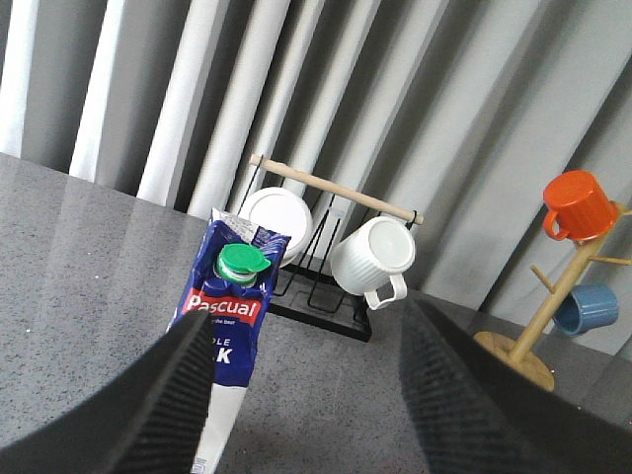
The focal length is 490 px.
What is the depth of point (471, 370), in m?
0.081
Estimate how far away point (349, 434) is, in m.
0.501
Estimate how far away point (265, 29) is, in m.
0.687
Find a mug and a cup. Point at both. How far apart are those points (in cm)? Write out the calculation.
Mug: pixel (591, 306), depth ≈ 71.5 cm
Cup: pixel (371, 259), depth ≈ 58.5 cm
Offset across the image ≈ 34.2 cm
Depth offset = 71.5 - 58.5 = 13.0 cm
Straight-line distance = √(offset across the image² + depth offset²) = √(34.2² + 13.0²) = 36.6 cm
